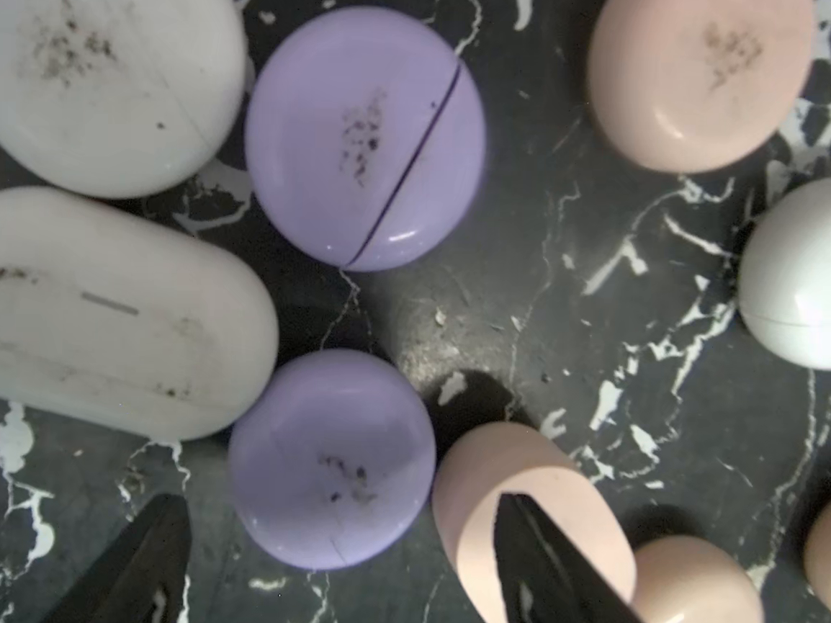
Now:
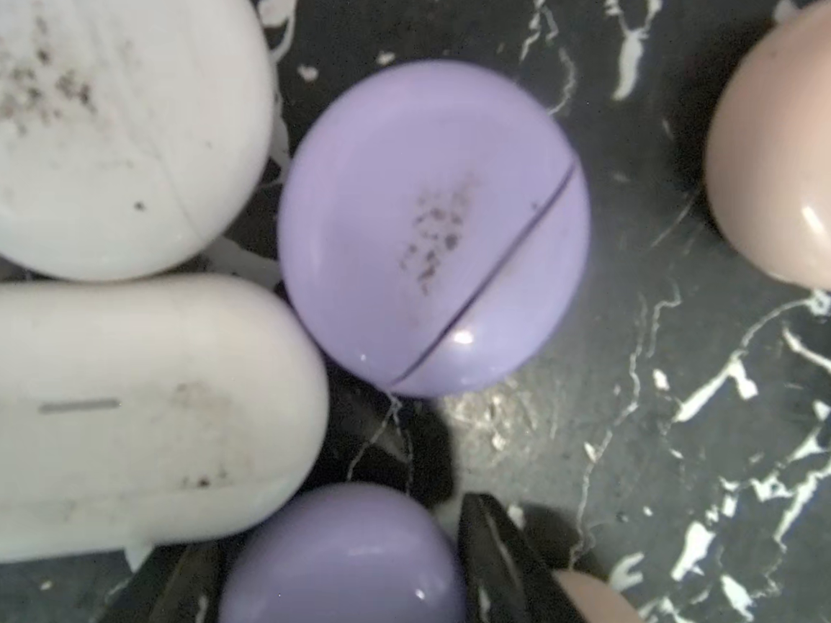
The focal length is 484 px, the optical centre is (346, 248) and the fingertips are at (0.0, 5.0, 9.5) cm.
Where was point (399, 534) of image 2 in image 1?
[370, 379]
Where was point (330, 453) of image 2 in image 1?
[303, 333]
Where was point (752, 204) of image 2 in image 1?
[619, 107]
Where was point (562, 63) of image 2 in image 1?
[470, 2]
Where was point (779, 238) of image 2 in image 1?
[642, 133]
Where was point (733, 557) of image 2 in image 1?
[639, 408]
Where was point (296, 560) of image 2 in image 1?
[288, 404]
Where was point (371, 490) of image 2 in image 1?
[342, 352]
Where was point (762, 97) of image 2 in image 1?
[619, 20]
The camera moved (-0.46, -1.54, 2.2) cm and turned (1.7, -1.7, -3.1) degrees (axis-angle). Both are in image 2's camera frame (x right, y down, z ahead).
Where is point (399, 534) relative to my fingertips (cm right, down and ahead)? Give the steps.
In image 1: (370, 379)
Lens distortion: small
Corrected for the turn = (370, 379) rotated by (-1.7, 1.7, 3.1) degrees = (377, 396)
Parallax in y = 396 - 534 = -138 px
Pixels from centre = 396 - 248 = 148 px
Depth = (focal length · move down - pixels from centre · move ahead) / parallax = (484 · (-1.54) - 148 · 2.2) / (-138) = (-745.36 - 325.6) / (-138) = -1070.96 / (-138) = 7.8 cm
Right of the camera ≈ 0.8 cm
Down from the camera ≈ 4.3 cm
Offset = (right, down, depth) - fingertips = (0.8, 4.3, 7.8) - (0.0, 5.0, 9.5) = (0.8, -0.7, -1.7) cm
Between the fingers? maybe
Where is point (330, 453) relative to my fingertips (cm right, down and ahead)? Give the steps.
In image 1: (303, 333)
Lens distortion: small
Corrected for the turn = (303, 333) rotated by (-1.7, 1.7, 3.1) degrees = (312, 346)
Parallax in y = 346 - 453 = -107 px
Pixels from centre = 346 - 248 = 98 px
Depth = (focal length · move down - pixels from centre · move ahead) / parallax = (484 · (-1.54) - 98 · 2.2) / (-107) = (-745.36 - 215.6) / (-107) = -960.96 / (-107) = 9.0 cm
Right of the camera ≈ -0.3 cm
Down from the camera ≈ 3.6 cm
Offset = (right, down, depth) - fingertips = (-0.3, 3.6, 9.0) - (0.0, 5.0, 9.5) = (-0.3, -1.4, -0.5) cm
Between the fingers? maybe
